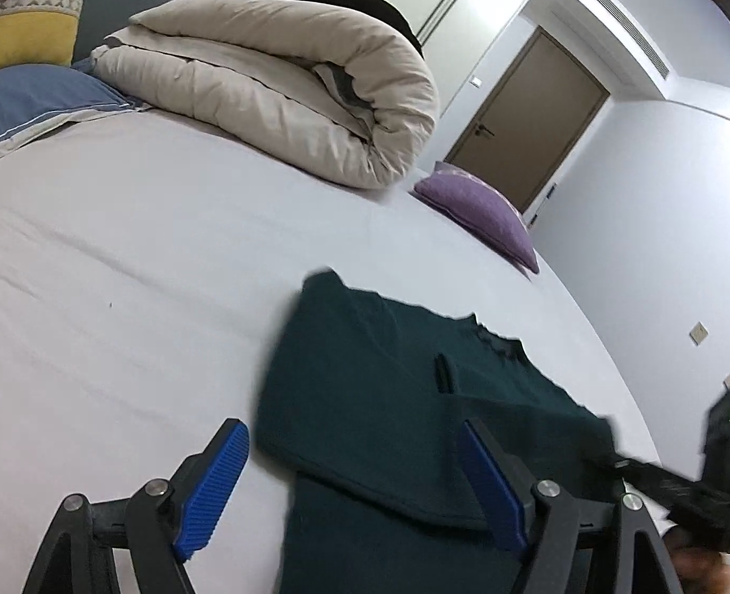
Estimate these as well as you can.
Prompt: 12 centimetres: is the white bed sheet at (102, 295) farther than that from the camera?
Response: yes

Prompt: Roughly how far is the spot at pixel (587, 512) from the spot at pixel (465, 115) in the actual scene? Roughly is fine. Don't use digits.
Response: two hundred seventy-nine centimetres

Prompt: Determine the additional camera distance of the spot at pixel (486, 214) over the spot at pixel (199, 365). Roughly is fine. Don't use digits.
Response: sixty-one centimetres

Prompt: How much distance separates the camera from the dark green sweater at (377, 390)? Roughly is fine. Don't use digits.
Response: twenty-three centimetres

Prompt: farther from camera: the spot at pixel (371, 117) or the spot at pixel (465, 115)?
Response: the spot at pixel (465, 115)

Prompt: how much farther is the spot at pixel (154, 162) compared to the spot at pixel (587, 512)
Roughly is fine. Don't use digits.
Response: twenty-nine centimetres

